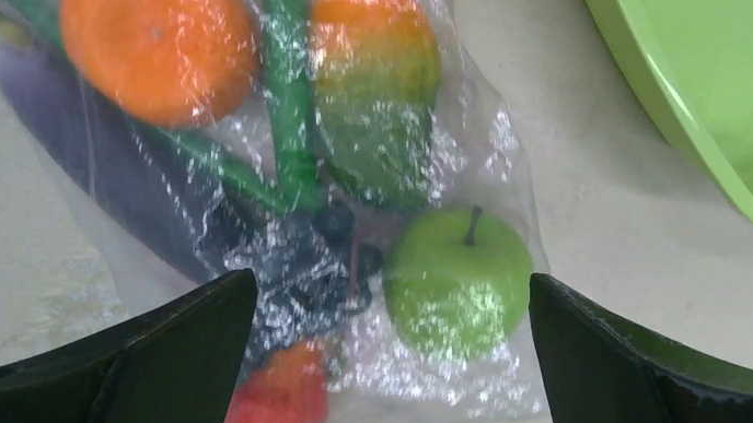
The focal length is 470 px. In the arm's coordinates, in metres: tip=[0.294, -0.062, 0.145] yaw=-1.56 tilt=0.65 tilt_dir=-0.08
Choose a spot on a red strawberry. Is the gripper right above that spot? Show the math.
Red strawberry: at (277, 409)
Where the gripper would land: (386, 218)
Gap right in the image ≈ -0.059 m
Gap up in the image ≈ -0.104 m
Image right, in the arm's axes = (cos(yaw), sin(yaw)) = (cos(-1.56), sin(-1.56)) = (0.011, -1.000)
Image up, in the arm's axes = (-sin(yaw), cos(yaw)) = (1.000, 0.011)
Move = gap right * image right + gap up * image up = -0.059 * (0.011, -1.000) + (-0.104) * (1.000, 0.011) = (-0.105, 0.058) m
New position = tip + move = (0.294, -0.062) + (-0.105, 0.058) = (0.189, -0.004) m
Distance to move = sqrt((-0.105)^2 + 0.058^2) = 0.120 m
Lined up (within 0.02 m)? 0.120 >= 0.02, so no
